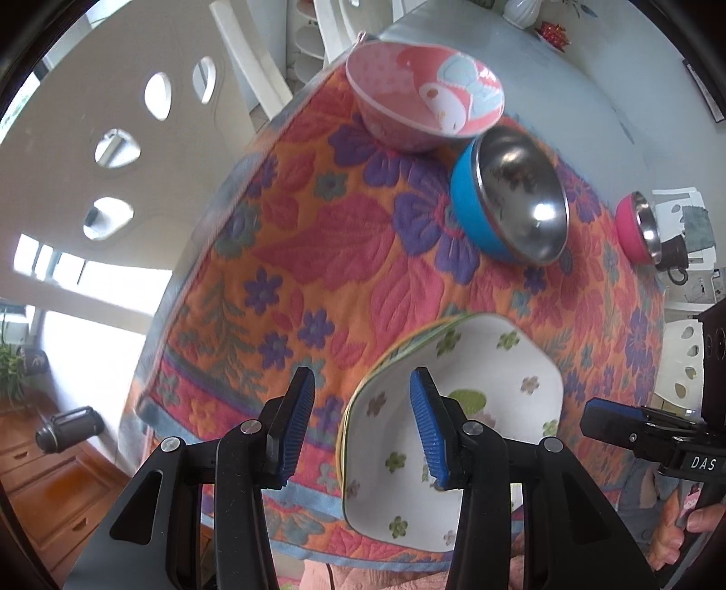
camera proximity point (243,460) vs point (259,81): Point (243,460)
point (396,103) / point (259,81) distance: 181 millimeters
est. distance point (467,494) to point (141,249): 310 millimeters
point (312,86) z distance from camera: 227 millimeters
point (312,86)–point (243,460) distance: 319 millimeters
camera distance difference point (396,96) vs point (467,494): 183 millimeters
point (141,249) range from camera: 212 millimeters
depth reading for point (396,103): 237 millimeters
